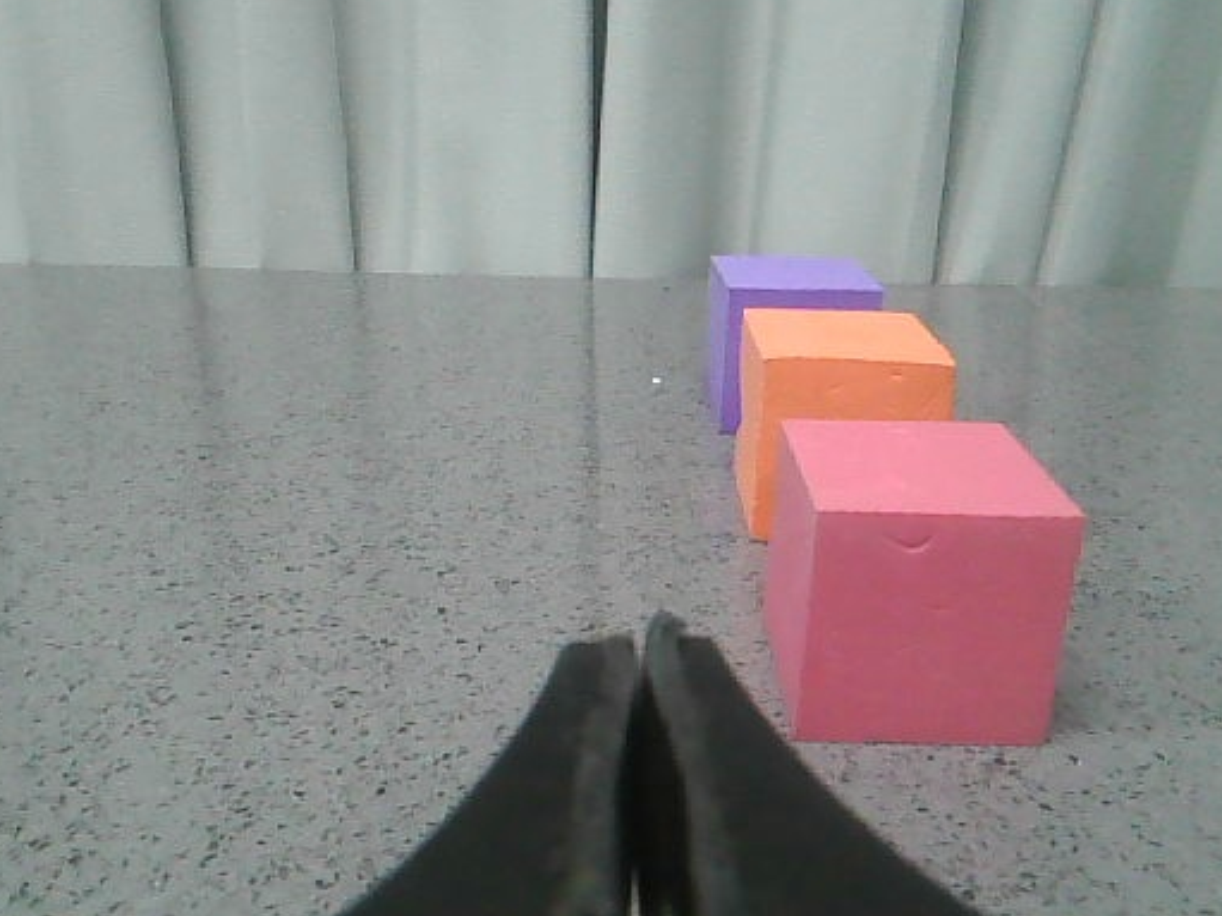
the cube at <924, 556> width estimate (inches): 3.0
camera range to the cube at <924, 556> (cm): 26.1
